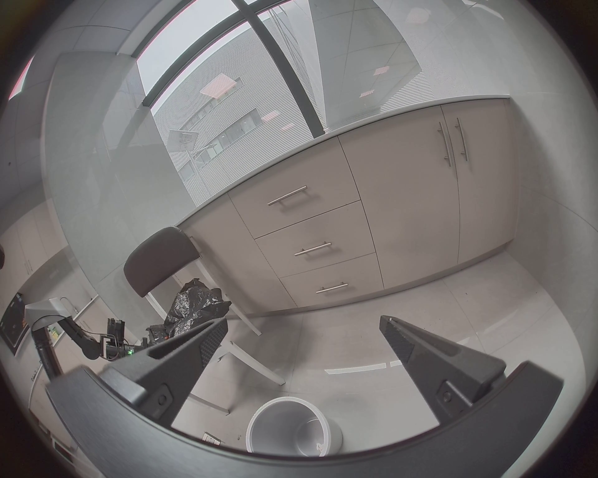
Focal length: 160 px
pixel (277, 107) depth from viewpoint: 78.1 cm
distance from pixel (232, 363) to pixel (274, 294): 50.5 cm
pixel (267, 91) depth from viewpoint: 72.9 cm
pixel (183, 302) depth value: 54.4 cm
